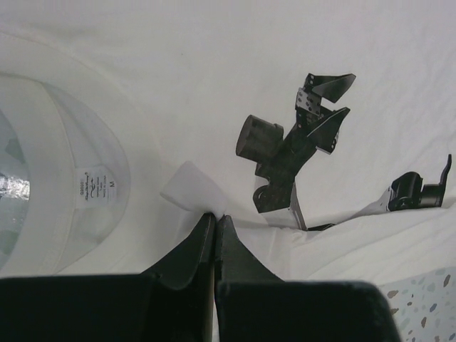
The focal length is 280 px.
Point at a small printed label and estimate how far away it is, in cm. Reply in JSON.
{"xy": [97, 185], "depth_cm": 20.3}
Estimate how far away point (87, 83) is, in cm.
18.6
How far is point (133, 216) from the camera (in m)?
0.219
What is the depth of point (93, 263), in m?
0.216
